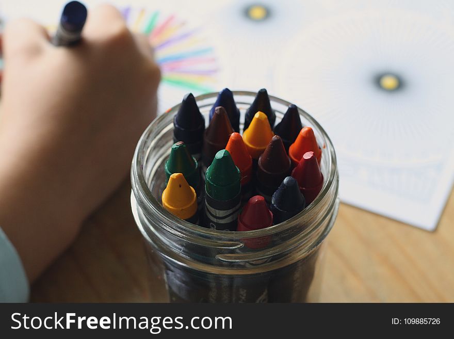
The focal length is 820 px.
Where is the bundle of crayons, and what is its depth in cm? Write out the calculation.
Position in the image: (241, 165)
Opposite edges: (165, 167), (318, 164)
Span in pixels = sqrt((318 - 165)^2 + (167 - 164)^2) = 153 px
True span ≈ 5.0 cm
Distance = focal length * true span / span in pixels = 820 * 5.0 / 153 = 26.8 cm
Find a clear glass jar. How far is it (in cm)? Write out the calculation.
Position in the image: (227, 251)
Opposite edges: (131, 196), (321, 263)
Span in pixels = sqrt((321 - 131)^2 + (263 - 196)^2) = 201 px
True span ≈ 6.8 cm
Distance = focal length * true span / span in pixels = 820 * 6.8 / 201 = 27.7 cm
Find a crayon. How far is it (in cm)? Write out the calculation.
Position in the image: (254, 222)
Opposite edges: (250, 302), (257, 195)
Span in pixels = sqrt((257 - 250)^2 + (302 - 195)^2) = 107 px
True span ≈ 3.4 cm
Distance = focal length * true span / span in pixels = 820 * 3.4 / 107 = 26.1 cm
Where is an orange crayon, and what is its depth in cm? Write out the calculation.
Position in the image: (241, 163)
Opposite edges: (234, 132), (249, 197)
Span in pixels = sqrt((249 - 234)^2 + (197 - 132)^2) = 67 px
True span ≈ 2.1 cm
Distance = focal length * true span / span in pixels = 820 * 2.1 / 67 = 25.7 cm
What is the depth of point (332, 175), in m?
0.265
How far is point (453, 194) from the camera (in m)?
0.357
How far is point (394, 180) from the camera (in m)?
0.363
